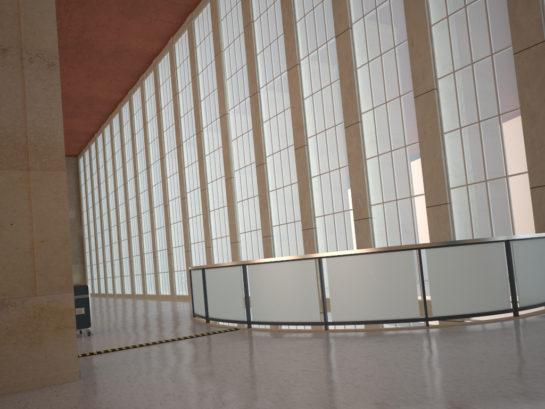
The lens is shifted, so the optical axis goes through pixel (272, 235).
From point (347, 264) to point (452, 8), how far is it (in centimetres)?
879

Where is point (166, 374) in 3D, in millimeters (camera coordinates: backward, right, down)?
(-7625, -1710, 2253)

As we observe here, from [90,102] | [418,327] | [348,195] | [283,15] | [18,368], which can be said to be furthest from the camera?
[90,102]

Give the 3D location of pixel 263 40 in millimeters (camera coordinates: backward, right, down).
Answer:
(-22409, -443, -9256)

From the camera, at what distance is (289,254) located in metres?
21.3

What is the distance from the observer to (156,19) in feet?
95.9

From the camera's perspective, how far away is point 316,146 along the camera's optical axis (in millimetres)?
19307

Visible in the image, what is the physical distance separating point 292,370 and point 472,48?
36.0 ft

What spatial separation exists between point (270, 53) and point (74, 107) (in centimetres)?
2760

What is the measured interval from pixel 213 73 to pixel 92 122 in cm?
2517

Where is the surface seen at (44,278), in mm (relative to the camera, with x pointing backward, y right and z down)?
(-7716, -3736, 710)

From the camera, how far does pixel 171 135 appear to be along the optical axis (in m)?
32.9

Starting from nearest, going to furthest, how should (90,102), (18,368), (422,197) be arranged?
(18,368)
(422,197)
(90,102)

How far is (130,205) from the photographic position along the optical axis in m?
41.9

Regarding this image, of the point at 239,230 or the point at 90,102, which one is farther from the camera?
the point at 90,102

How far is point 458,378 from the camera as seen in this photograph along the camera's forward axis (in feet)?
19.2

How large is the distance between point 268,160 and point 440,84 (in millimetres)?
9850

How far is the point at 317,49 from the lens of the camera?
19007 millimetres

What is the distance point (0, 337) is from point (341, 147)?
13.7 meters

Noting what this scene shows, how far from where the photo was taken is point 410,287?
395 inches

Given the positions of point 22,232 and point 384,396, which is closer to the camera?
point 384,396

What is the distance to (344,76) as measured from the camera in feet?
57.6

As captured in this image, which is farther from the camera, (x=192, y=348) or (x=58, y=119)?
(x=192, y=348)
